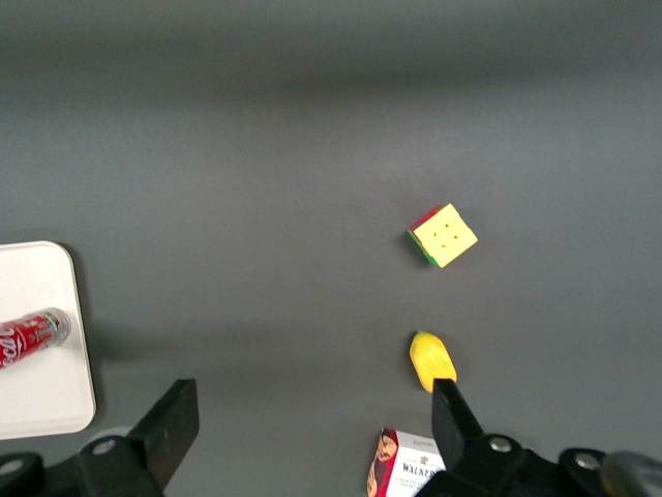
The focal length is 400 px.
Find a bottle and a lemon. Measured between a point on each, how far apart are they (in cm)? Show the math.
Bottle: at (32, 337), depth ≈ 47.9 cm
Lemon: at (431, 360), depth ≈ 49.7 cm
Difference across the image ≈ 48.9 cm
Depth difference = 49.7 − 47.9 = 1.8 cm
Distance = √(difference across the image² + depth difference²) = √(48.9² + 1.8²) = 48.9 cm
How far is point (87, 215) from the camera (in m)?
0.531
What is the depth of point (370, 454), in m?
0.560
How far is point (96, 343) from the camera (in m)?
0.547
